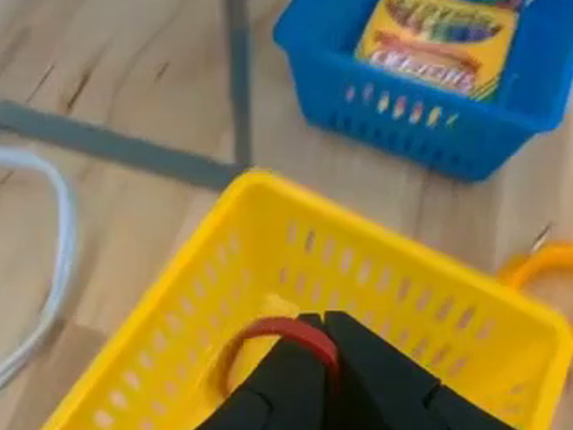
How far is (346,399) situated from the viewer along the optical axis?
3.24 inches

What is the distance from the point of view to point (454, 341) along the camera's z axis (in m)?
0.190

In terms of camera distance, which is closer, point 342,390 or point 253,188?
point 342,390

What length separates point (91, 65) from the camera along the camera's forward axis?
299mm

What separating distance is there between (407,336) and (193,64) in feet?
0.596

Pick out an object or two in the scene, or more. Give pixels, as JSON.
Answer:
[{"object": "thin red rubber band", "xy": [260, 327]}]

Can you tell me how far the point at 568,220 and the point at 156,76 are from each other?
209 millimetres

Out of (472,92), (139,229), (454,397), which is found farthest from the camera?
(472,92)

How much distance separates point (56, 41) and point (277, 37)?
0.148 metres

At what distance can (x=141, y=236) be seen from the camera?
0.797 feet

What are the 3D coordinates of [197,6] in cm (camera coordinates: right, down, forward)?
(-5.1, -11.8, 32.6)

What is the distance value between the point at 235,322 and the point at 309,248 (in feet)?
0.145

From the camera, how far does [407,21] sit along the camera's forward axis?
29.9cm

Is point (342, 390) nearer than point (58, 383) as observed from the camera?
Yes

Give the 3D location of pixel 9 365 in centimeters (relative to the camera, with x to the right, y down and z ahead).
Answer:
(-10.3, 5.6, 20.6)

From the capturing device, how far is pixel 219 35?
312mm

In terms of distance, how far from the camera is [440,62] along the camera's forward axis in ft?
0.929

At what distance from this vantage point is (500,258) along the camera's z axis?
24.0 centimetres
